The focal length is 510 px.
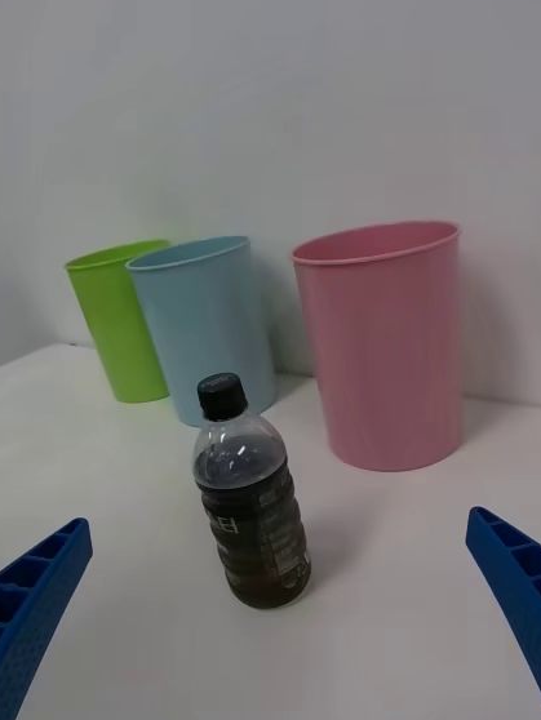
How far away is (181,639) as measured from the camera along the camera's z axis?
371mm

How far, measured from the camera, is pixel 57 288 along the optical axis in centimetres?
110.4

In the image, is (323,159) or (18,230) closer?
(323,159)

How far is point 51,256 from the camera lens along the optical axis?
106.7 centimetres

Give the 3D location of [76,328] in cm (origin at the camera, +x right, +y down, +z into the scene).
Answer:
(-42.8, -6.9, 113.0)

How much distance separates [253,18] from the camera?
0.60 metres

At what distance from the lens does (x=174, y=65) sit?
0.69m

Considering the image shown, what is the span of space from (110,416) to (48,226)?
471 millimetres

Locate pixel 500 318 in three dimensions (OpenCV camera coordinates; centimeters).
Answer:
(25.5, -4.6, 56.0)

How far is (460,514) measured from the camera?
43.8 centimetres

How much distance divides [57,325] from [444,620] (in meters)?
1.06

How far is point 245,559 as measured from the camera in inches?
14.22

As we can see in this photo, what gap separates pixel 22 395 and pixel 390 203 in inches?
28.86

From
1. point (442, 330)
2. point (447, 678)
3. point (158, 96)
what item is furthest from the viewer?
point (158, 96)

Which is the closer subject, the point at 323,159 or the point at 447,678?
the point at 447,678

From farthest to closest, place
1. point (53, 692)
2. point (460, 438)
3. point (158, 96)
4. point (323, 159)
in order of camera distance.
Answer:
point (158, 96) > point (323, 159) > point (460, 438) > point (53, 692)

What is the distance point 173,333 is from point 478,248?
1.197ft

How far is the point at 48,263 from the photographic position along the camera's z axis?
1084 mm

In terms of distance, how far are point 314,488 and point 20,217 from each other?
2.970ft

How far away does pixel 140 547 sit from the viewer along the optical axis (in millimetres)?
479

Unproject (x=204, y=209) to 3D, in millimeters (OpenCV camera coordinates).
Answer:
(-97, -221, 759)

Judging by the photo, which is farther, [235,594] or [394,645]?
[235,594]

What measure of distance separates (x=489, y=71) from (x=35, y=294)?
102.8cm
